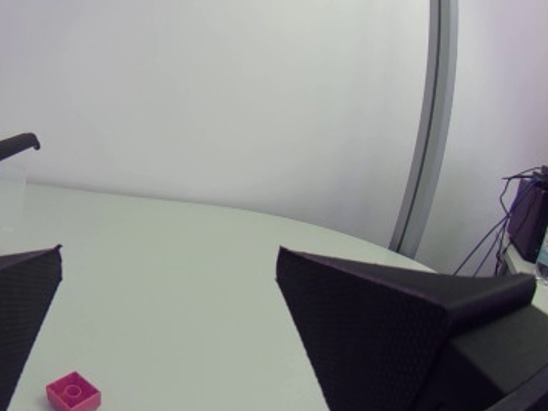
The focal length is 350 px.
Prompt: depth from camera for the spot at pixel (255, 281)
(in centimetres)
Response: 50.8

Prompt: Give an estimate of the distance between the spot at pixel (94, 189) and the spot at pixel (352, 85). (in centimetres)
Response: 68.1

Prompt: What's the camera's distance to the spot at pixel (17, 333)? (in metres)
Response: 0.061

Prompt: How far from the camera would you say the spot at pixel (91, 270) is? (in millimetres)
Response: 418

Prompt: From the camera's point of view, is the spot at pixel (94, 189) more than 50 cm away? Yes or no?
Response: yes

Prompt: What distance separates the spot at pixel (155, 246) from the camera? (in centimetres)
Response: 53.9

